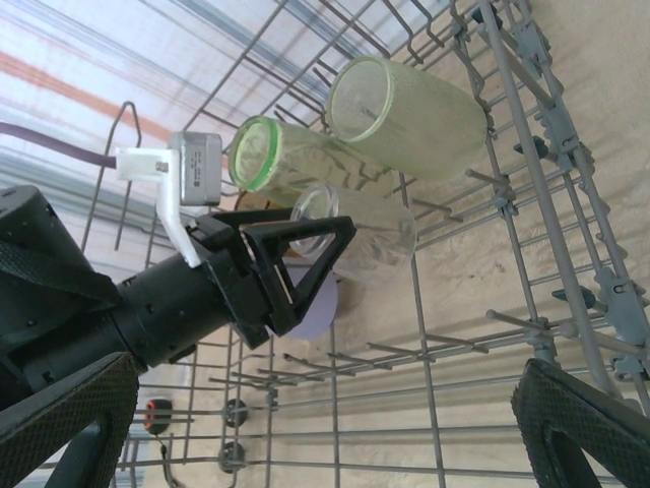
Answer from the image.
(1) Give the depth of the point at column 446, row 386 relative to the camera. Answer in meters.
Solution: 0.322
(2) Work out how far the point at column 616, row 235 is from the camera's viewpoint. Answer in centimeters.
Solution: 26.4
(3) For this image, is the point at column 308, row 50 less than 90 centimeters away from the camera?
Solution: Yes.
